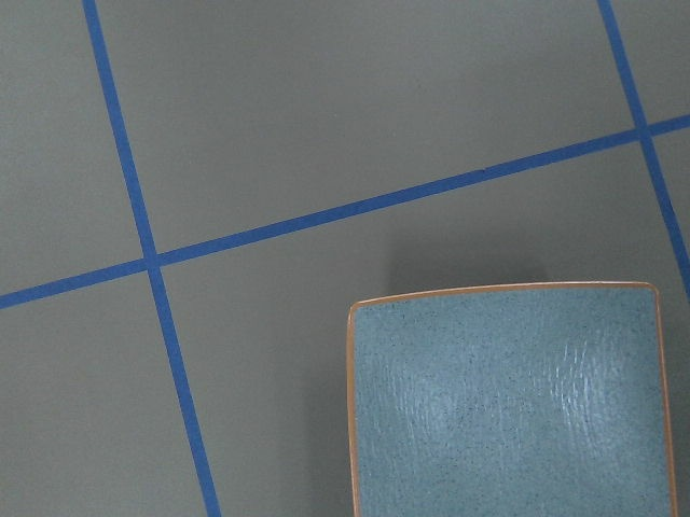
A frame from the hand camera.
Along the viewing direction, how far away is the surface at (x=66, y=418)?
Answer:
About 0.384 metres
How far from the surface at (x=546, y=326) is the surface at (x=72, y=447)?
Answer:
About 0.361 metres
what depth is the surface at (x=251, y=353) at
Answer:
About 0.389 metres
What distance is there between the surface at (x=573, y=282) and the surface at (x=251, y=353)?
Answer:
About 0.238 metres
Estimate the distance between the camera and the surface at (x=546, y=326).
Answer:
About 0.336 metres
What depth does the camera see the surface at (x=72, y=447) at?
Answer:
About 0.383 metres
